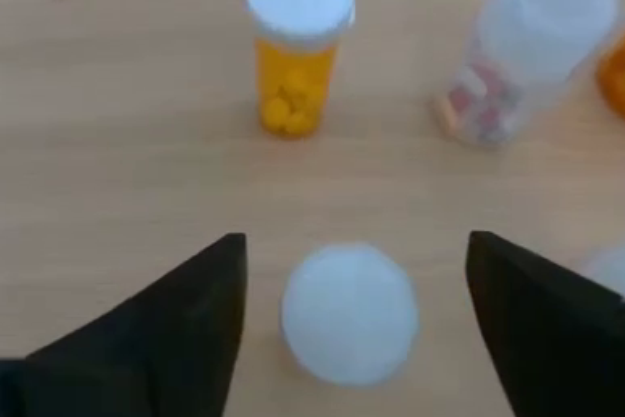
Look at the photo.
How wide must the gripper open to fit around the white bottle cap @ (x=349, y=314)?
1 inch.

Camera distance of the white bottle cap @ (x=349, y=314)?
4 inches.

